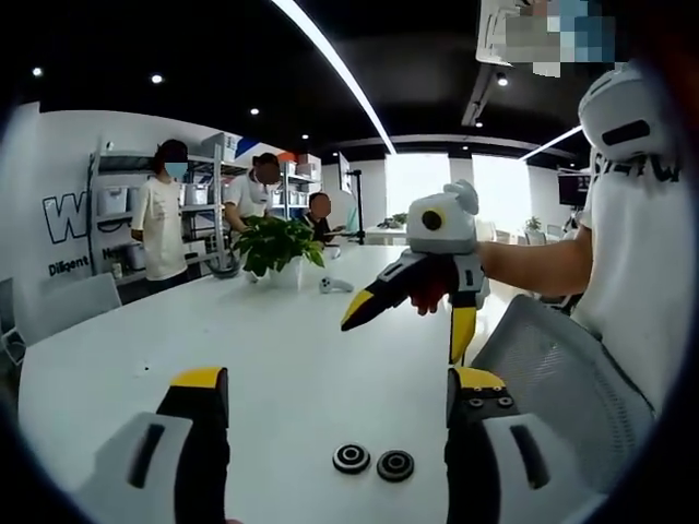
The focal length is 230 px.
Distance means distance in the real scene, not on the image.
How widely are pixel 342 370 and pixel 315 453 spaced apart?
19.0cm

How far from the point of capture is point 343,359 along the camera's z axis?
0.437 meters

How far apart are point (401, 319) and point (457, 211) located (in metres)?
0.447

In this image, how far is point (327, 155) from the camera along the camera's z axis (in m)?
5.558

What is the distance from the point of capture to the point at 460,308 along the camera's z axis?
0.192 m

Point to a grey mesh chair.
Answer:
(557, 382)

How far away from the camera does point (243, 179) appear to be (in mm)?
1530

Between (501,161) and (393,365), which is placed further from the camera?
(501,161)

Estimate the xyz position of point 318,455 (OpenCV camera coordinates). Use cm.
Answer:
(-3.3, 23.8, 21.5)

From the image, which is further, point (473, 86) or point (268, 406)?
point (473, 86)

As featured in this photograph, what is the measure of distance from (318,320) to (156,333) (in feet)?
1.628

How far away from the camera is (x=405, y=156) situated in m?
5.236

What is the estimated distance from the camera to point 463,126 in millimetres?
3853

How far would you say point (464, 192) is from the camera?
8.38 inches

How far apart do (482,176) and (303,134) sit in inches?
172.02

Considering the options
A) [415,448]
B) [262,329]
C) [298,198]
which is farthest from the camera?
[298,198]

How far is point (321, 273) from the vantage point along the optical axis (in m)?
1.133

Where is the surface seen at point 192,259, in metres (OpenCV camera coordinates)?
(-1.584, -0.068, 2.025)
